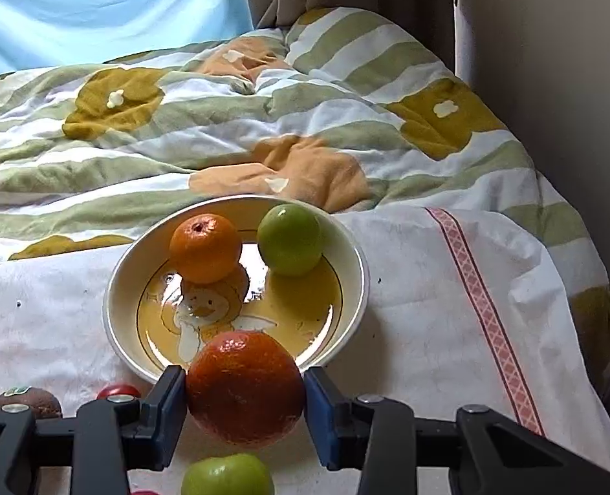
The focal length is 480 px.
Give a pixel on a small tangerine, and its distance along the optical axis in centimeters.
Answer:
(244, 387), 12.7 centimeters

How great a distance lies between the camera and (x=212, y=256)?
36.9 centimetres

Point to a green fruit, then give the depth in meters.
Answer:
(290, 238), 0.369 meters

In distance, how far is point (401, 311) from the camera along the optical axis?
37.1 centimetres

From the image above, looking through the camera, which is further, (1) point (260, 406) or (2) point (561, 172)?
(2) point (561, 172)

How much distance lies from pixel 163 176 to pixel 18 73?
0.756 m

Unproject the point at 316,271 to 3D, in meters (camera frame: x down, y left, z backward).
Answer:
(0.019, -0.010, -0.392)

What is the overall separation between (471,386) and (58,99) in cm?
111.4

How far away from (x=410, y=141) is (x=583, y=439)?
26.63 inches

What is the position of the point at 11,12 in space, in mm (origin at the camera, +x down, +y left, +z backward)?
(-807, 945, -1253)

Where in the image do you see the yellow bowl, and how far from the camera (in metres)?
[348, 253], 0.377 metres

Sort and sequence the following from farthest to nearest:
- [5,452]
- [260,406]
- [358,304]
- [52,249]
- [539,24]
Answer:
1. [539,24]
2. [52,249]
3. [358,304]
4. [260,406]
5. [5,452]

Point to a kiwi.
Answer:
(28, 402)

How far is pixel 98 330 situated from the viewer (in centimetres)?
36.8

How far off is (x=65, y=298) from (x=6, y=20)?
1.422m

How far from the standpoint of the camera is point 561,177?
0.994 metres

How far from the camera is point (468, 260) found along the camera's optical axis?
40.0 cm

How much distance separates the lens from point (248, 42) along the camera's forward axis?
1.203 m

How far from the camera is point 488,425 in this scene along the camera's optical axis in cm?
8.6

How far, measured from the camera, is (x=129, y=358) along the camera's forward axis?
306 mm

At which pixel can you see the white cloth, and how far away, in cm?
[442, 311], 36.8 cm

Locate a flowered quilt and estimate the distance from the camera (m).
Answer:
(105, 143), 0.909 m

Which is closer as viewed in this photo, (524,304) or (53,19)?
(524,304)
